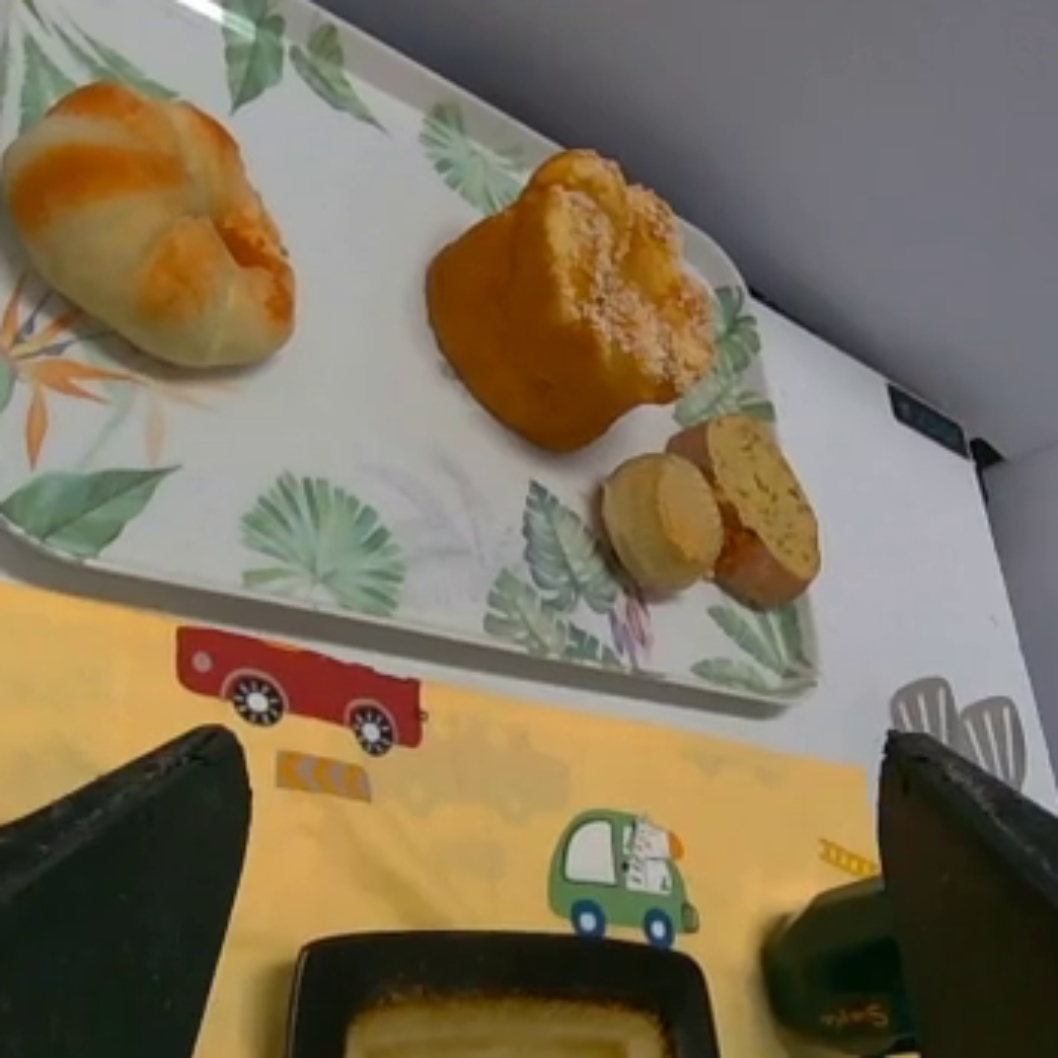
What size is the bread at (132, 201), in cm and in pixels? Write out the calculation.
Physical size ≈ 10.3 cm
Edge pixels: (78, 89), (211, 365)
Size in pixels = sqrt((211 - 78)^2 + (365 - 89)^2) = 306 px
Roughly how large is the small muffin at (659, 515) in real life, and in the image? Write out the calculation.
Physical size ≈ 6.7 cm
Edge pixels: (640, 456), (684, 589)
Size in pixels = sqrt((684 - 640)^2 + (589 - 456)^2) = 140 px
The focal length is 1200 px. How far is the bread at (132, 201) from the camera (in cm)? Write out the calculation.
Depth = focal length * physical size / size in pixels = 1200 * 10.3 / 306 = 40.4 cm
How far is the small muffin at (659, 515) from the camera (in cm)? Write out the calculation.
Depth = focal length * physical size / size in pixels = 1200 * 6.7 / 140 = 57.4 cm
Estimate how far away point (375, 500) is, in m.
0.49
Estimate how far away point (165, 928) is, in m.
0.12
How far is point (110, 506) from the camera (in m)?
0.41
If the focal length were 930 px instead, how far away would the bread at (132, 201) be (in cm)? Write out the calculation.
Depth = focal length * physical size / size in pixels = 930 * 10.3 / 306 = 31.3 cm
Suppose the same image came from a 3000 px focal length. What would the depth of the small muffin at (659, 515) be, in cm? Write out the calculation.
Depth = focal length * physical size / size in pixels = 3000 * 6.7 / 140 = 143.6 cm
